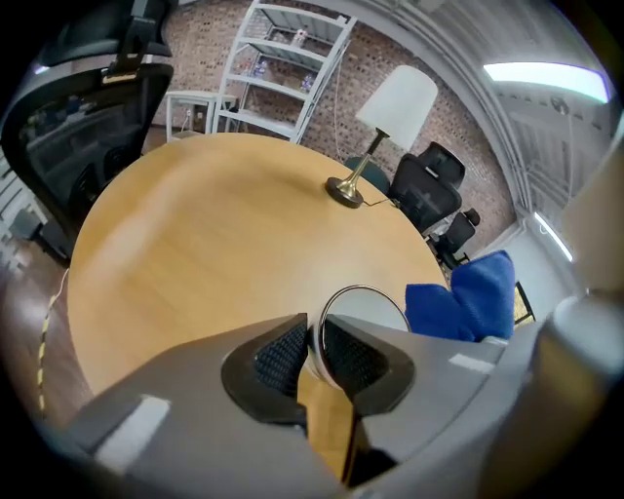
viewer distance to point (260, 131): 1.727 m
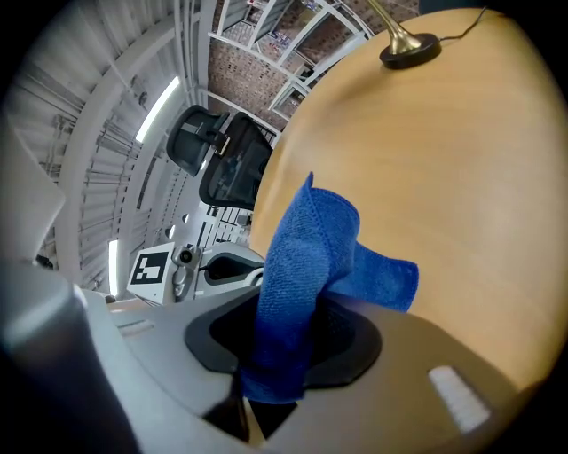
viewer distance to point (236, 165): 0.624 m
